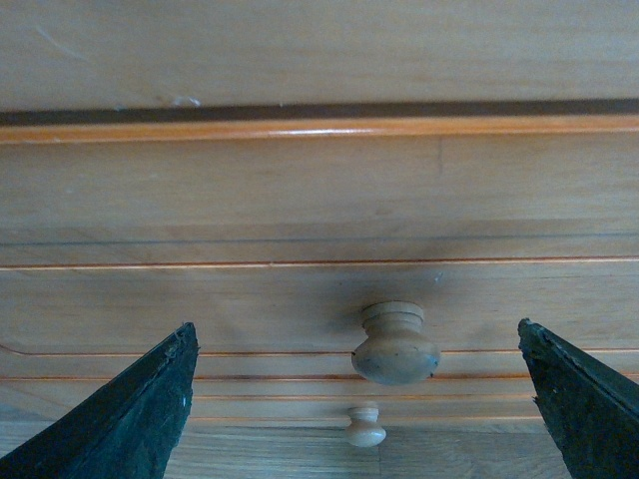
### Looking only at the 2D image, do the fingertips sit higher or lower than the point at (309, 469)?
higher

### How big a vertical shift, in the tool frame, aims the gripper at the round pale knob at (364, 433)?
14.2cm down

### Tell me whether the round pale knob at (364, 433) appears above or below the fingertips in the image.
below

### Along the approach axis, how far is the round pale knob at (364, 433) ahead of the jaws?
approx. 6.9cm

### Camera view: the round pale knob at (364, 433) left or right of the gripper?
right

